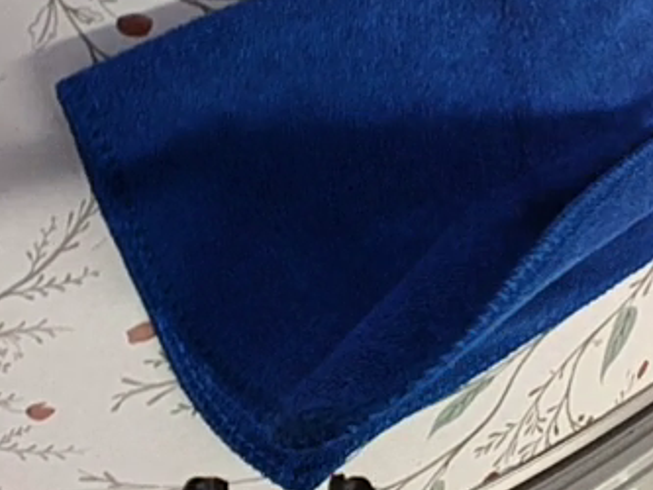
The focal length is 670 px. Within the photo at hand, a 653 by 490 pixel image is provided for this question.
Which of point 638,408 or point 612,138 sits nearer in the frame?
point 612,138

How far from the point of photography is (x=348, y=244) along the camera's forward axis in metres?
0.18

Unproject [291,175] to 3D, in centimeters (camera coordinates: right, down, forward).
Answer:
(-0.9, -1.7, 16.6)

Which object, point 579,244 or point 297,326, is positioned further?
point 579,244

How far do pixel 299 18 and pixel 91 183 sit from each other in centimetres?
6.3

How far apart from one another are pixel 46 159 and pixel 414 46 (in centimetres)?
9.7

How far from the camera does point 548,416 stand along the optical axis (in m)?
0.25

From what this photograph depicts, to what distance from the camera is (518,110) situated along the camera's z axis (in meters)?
0.19

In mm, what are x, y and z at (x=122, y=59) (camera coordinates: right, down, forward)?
(-46, -41, 142)

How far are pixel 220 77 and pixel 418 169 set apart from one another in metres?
0.06

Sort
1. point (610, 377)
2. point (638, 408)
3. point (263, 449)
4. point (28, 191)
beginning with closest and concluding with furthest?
point (28, 191)
point (263, 449)
point (610, 377)
point (638, 408)

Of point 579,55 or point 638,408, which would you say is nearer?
point 579,55

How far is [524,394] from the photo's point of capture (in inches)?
9.54

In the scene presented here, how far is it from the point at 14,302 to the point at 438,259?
0.12m

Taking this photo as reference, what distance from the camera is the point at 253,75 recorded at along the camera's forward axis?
0.505 feet

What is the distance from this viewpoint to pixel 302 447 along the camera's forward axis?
19.0 centimetres

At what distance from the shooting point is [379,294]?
0.19 metres

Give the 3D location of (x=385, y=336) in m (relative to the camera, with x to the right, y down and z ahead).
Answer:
(0.017, 0.026, 0.192)

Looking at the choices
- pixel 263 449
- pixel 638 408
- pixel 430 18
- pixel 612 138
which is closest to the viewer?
pixel 430 18

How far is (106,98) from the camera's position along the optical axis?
143 mm

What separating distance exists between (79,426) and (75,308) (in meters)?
0.04

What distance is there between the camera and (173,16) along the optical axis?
0.15 meters
